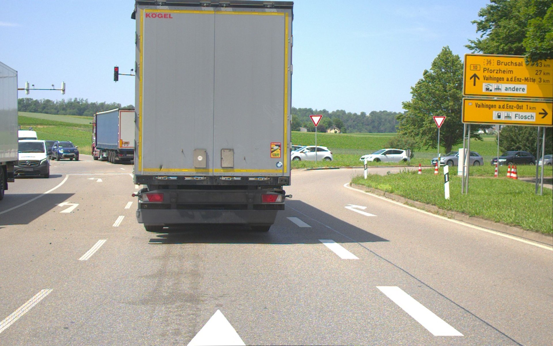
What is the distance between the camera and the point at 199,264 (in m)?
13.5

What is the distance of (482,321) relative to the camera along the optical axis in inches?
363

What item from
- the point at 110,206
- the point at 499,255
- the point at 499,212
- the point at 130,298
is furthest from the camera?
the point at 110,206

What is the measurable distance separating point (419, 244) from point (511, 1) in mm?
34254

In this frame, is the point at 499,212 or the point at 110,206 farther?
the point at 110,206

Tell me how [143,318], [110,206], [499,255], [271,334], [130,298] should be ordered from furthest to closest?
[110,206] > [499,255] > [130,298] > [143,318] > [271,334]

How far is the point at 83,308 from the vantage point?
9.56 meters

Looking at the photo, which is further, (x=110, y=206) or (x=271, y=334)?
(x=110, y=206)

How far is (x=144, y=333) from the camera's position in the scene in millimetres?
8417

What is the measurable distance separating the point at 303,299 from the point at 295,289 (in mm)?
747

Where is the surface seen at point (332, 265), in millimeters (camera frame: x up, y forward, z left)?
(-1299, 13454, -792)

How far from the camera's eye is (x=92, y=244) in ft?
52.1

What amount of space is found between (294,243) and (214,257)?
226cm

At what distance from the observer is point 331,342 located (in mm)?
8044

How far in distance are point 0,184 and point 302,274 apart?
16.8 meters

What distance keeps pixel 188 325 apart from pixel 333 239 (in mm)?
8869

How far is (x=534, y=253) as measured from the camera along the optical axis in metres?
15.4

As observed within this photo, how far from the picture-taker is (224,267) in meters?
13.0

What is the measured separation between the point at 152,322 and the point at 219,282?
2.73m

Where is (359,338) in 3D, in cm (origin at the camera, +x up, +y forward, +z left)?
(-139, 819, -70)

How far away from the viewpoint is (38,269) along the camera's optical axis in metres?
12.5

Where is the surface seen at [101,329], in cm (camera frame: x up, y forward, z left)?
(-137, 849, 149)

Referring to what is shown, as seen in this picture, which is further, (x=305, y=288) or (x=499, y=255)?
(x=499, y=255)
